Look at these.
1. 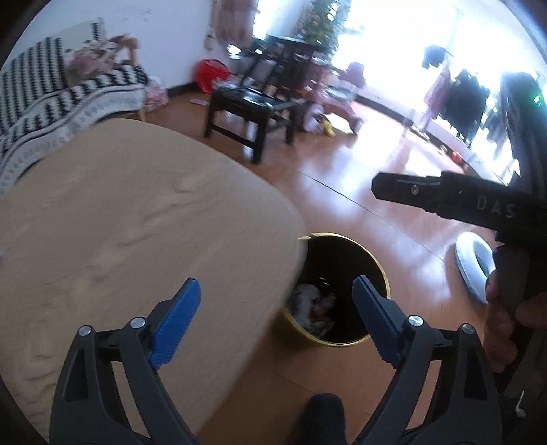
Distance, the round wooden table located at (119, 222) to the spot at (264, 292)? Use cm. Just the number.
16.0

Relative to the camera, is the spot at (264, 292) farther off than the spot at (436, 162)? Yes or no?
No.

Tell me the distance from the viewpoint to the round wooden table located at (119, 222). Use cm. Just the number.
17.1

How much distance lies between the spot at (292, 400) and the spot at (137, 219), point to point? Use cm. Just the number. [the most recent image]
56.2

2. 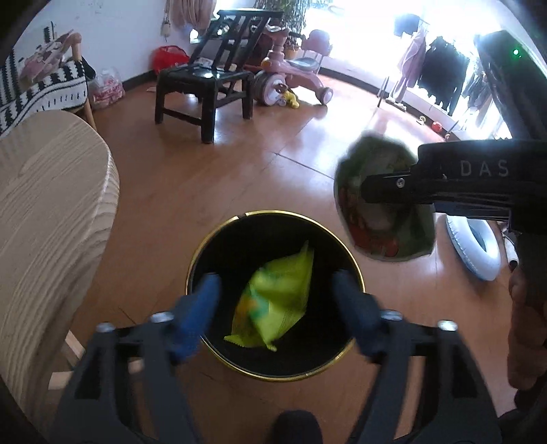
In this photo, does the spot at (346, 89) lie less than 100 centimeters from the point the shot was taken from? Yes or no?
No.

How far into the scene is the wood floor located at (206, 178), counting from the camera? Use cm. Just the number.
71.7

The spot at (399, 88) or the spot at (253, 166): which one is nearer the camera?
spot at (253, 166)

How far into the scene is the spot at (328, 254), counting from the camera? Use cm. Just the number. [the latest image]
34.4

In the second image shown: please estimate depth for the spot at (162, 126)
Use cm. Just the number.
89.6

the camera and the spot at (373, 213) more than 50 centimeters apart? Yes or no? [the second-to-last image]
Yes.

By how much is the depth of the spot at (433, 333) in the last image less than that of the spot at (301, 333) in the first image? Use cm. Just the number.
24.9

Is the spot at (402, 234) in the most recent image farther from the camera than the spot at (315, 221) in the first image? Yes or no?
No.

